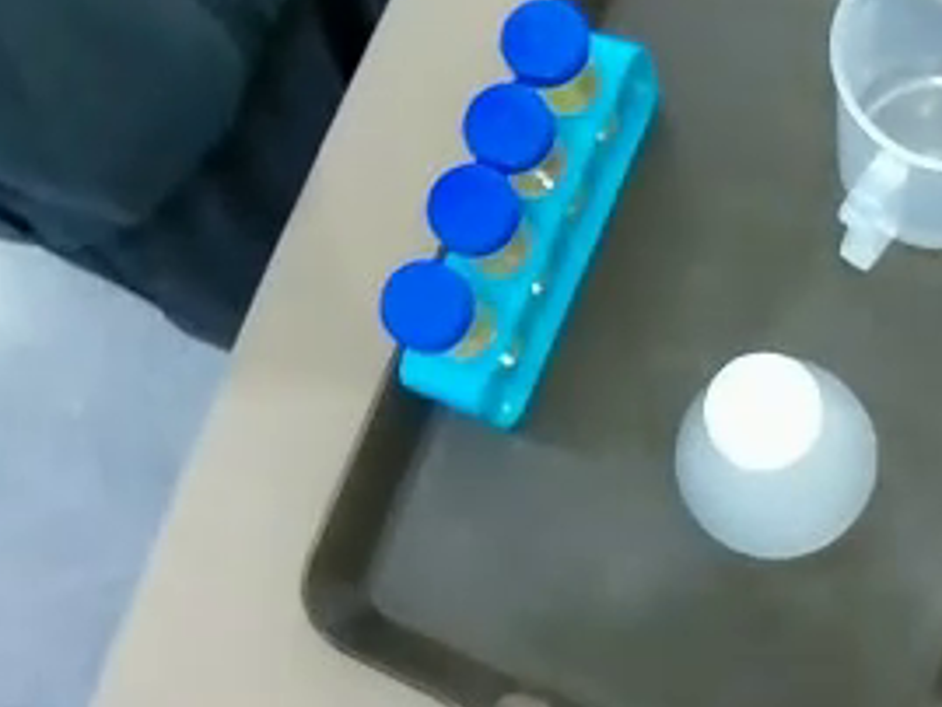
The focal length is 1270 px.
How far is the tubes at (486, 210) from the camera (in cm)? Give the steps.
Real size ≈ 3.3 cm
Endpoints: (457, 253), (507, 181)
Size in the image = √((507 - 457)² + (253 - 181)²) = 88 px
Distance from the camera = focal length × real size / size in the image = 1270 × 3.3 / 88 = 47.6 cm
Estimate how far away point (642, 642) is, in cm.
54.1
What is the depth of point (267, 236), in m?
0.80
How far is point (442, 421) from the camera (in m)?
0.58
